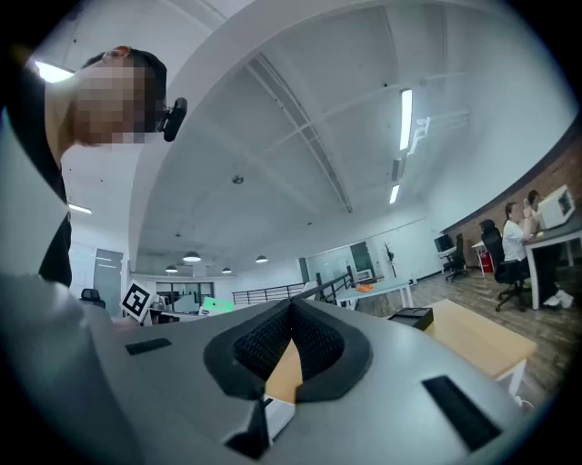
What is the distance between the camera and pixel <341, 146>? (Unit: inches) 95.2
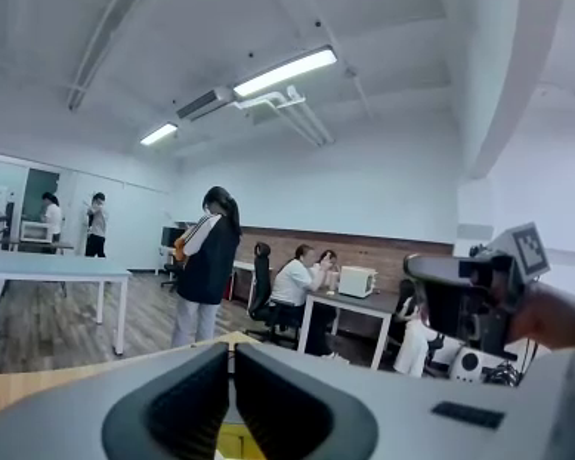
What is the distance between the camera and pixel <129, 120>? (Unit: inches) 138.8
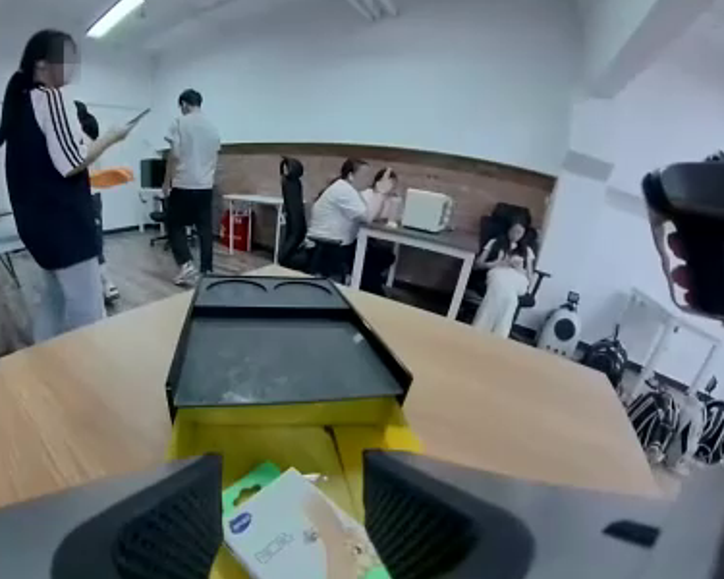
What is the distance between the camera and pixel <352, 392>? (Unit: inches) 9.2
